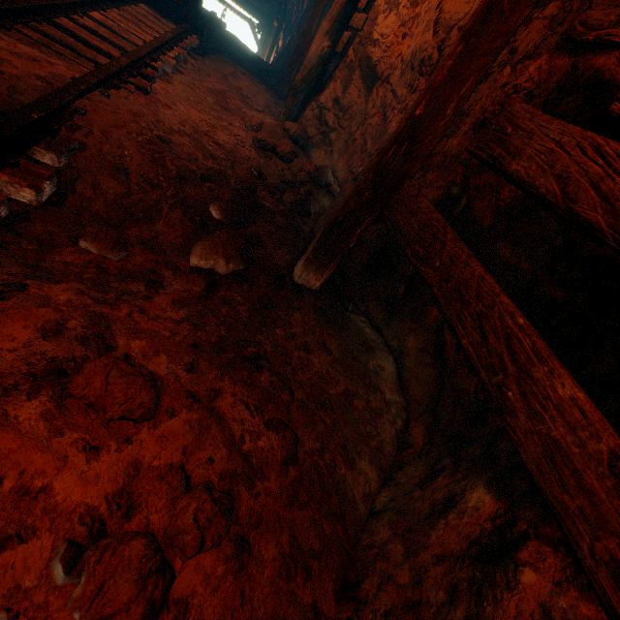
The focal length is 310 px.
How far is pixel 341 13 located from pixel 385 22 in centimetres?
64

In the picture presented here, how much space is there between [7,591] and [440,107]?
2417 mm

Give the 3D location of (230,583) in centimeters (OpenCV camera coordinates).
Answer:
(-26, 90, 102)

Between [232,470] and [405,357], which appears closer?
[232,470]

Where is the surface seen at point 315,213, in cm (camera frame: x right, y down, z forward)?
(6, -113, 364)

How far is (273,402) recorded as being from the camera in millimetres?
1526

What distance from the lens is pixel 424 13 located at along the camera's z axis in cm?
327

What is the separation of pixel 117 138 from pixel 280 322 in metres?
1.67

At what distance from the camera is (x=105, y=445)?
1011 mm

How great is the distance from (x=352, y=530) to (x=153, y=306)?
4.61 feet

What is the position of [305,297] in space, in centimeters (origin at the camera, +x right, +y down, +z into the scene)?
(-3, -9, 234)

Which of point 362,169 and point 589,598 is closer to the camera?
point 589,598

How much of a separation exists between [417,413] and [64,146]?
261 cm

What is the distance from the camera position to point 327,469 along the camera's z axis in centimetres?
145

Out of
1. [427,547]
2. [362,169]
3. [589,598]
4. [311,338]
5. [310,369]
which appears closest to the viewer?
[589,598]

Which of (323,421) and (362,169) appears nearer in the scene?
(323,421)

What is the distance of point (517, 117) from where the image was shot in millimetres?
1316

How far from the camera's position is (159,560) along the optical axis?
0.88m

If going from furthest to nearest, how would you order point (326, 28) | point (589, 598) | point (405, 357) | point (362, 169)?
point (326, 28)
point (362, 169)
point (405, 357)
point (589, 598)

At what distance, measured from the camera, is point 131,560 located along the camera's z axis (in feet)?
2.74

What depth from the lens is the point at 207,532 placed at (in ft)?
3.23

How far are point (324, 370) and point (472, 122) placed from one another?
1971 millimetres

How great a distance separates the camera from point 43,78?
79.6 inches
